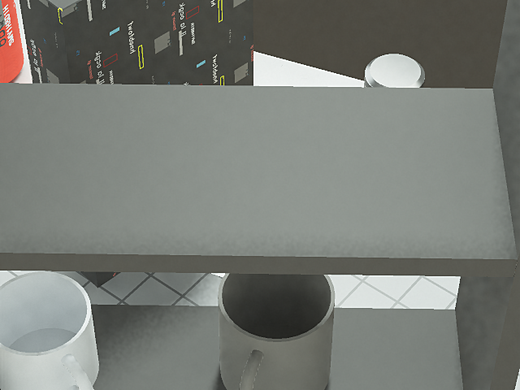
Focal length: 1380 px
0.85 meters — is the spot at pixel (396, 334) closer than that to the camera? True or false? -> false
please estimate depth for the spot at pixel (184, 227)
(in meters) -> around 0.902 meters
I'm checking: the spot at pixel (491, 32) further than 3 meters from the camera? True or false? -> false
